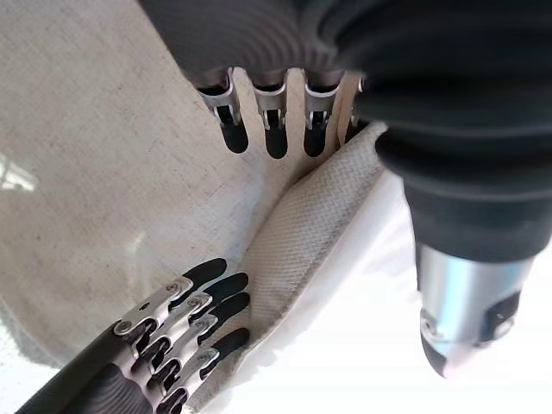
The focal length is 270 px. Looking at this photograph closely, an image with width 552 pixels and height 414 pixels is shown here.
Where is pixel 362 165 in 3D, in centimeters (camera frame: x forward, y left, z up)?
(14.8, -4.4, 3.1)

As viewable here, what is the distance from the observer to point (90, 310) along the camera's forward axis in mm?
209

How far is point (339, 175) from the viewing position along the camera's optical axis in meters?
0.151

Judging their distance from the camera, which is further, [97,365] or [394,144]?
[97,365]

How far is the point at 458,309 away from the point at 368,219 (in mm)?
75

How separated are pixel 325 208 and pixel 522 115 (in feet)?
0.361

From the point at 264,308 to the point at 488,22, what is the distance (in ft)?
0.567

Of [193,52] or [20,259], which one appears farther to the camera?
[20,259]

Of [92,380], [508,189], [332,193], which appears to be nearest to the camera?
[508,189]

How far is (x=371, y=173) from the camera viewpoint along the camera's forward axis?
14.7 cm

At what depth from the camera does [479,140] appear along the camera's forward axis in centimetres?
5.2

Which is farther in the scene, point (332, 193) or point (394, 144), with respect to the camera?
point (332, 193)

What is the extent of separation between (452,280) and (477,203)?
1.10 inches

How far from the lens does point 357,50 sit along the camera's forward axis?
0.183ft

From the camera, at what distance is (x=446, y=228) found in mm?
69

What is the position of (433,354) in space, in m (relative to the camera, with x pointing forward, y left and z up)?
(0.100, -0.056, -0.048)

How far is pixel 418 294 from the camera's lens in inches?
8.75

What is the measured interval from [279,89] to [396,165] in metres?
0.089

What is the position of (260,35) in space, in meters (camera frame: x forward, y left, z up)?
(0.061, 0.005, 0.042)

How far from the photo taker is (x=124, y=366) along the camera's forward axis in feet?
0.397

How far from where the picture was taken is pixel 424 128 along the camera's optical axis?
0.182 feet

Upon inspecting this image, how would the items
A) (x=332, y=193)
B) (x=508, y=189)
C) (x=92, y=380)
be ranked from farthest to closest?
1. (x=332, y=193)
2. (x=92, y=380)
3. (x=508, y=189)

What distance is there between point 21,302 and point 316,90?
0.257 meters
